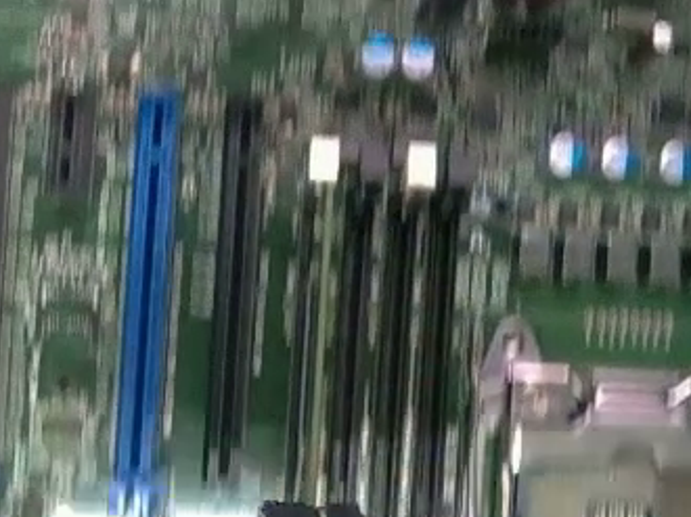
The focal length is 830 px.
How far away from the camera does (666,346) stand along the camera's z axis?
0.21 m

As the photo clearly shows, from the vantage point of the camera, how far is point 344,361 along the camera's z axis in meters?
0.20

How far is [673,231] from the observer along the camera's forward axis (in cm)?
20.6

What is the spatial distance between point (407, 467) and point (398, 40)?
102mm

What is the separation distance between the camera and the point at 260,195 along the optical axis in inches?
7.73

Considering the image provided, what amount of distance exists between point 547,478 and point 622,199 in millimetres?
69

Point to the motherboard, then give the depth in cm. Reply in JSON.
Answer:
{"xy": [26, 26], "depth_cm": 19.2}

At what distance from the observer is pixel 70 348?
19.4cm

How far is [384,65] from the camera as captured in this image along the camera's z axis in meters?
0.19

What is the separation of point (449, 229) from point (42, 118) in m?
0.10

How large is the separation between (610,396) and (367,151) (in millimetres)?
82

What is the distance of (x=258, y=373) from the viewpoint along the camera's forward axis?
0.647 feet

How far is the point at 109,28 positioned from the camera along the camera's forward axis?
0.19 m

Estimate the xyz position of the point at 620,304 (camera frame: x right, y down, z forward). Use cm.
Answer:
(6.6, 1.1, 20.6)

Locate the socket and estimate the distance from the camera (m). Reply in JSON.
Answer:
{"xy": [635, 499], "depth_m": 0.204}

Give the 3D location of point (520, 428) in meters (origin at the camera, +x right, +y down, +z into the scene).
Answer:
(0.040, 0.040, 0.199)
